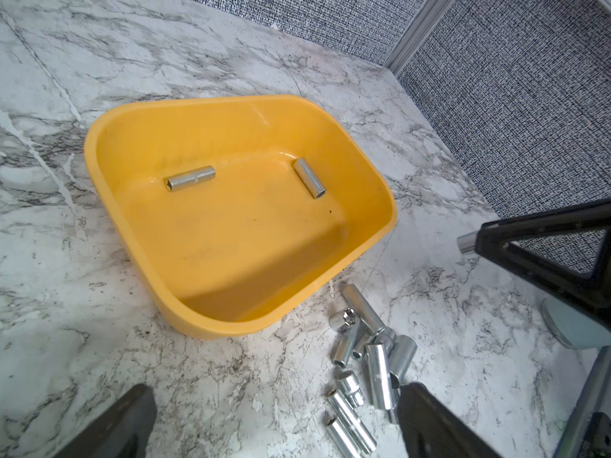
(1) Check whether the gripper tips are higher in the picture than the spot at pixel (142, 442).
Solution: Yes.
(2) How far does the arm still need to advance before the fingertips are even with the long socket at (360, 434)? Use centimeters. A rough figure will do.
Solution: About 5 cm.
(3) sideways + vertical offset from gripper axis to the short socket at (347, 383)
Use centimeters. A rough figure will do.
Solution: It's 6 cm to the right and 9 cm down in the gripper's frame.
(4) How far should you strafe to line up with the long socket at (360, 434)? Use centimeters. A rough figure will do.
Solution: Close to 6 cm to the right.
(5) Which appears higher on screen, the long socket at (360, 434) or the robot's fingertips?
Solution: The robot's fingertips are higher in the image.
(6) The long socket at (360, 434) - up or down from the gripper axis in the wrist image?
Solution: I'd say down.
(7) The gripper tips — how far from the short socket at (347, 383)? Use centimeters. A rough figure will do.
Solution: About 13 cm from the short socket at (347, 383).
